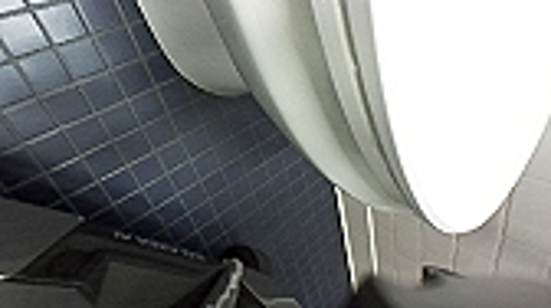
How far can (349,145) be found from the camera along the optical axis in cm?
20.0

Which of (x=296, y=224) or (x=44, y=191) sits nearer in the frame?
(x=44, y=191)

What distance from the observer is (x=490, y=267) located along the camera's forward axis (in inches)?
24.95

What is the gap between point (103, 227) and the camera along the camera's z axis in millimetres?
361

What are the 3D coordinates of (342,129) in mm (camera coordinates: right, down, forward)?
(46, -21, 190)

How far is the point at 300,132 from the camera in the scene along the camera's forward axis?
0.679 ft

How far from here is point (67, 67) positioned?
0.434 m

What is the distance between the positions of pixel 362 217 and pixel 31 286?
81.8 centimetres

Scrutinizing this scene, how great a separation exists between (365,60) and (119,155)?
48.7cm

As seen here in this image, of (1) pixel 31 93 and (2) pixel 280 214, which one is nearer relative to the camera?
(1) pixel 31 93

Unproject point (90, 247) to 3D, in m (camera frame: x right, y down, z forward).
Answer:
(-0.199, 0.094, 0.321)

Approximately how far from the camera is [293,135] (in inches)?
8.51

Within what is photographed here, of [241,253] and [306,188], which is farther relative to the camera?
[306,188]

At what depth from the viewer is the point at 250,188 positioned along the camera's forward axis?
28.01 inches

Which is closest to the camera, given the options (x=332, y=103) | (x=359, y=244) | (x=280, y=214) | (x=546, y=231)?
(x=332, y=103)

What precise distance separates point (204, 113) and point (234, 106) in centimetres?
6.9

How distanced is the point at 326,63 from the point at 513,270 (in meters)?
0.694

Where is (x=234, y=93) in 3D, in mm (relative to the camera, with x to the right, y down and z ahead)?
(-71, -131, 560)

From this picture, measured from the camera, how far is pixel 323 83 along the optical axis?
0.168 metres

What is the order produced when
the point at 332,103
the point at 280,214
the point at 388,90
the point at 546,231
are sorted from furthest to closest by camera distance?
the point at 280,214, the point at 546,231, the point at 332,103, the point at 388,90

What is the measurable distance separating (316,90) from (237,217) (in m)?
0.574

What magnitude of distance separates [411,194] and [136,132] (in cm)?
47.1

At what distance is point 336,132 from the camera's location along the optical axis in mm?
195
